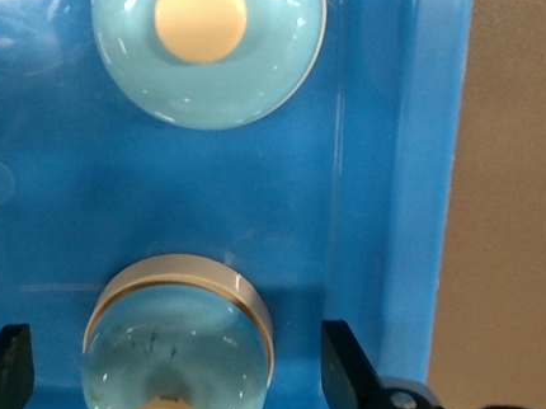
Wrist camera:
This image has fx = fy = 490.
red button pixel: can't see any red button
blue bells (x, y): (210, 3)
